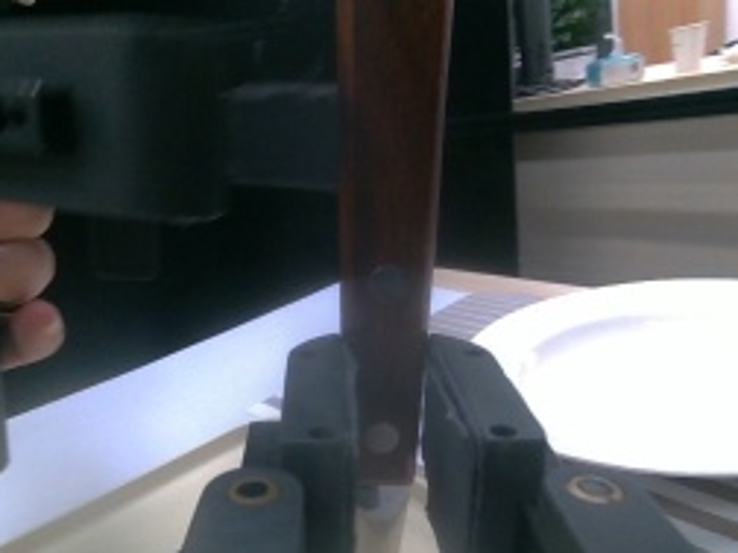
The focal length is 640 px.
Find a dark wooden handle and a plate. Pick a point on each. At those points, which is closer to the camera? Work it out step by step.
Dark wooden handle: at (390, 30), depth ≈ 7.5 cm
Plate: at (710, 378), depth ≈ 34.1 cm
Depths: 7.5 < 34.1
Closer to the camera: dark wooden handle
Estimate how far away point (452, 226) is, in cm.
130.7
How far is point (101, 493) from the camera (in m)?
0.379
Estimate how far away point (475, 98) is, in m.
1.279
